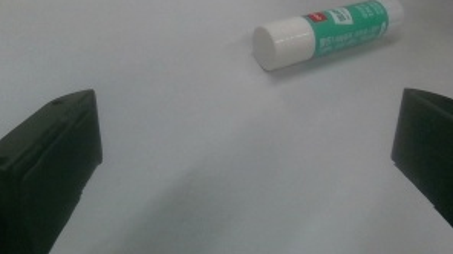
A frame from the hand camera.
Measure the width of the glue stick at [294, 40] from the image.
I'd say 2.4 centimeters.
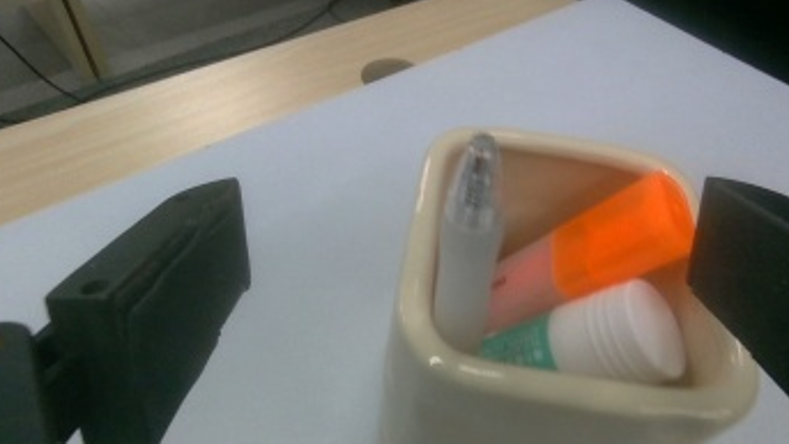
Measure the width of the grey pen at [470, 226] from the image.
I'd say 1.0 centimeters.
